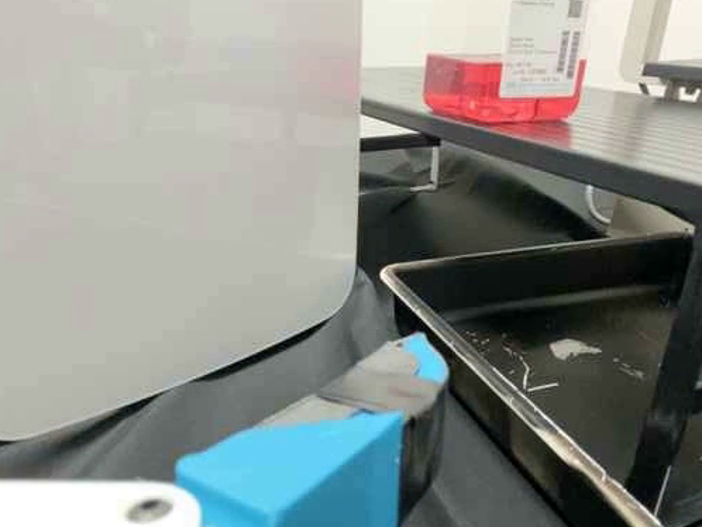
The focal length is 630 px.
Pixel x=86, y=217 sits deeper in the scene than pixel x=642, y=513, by 4.2 cm.
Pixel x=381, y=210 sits 62.5 cm from the camera.
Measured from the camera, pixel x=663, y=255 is 48.6 cm away.
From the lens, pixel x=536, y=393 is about 35.9 cm away.
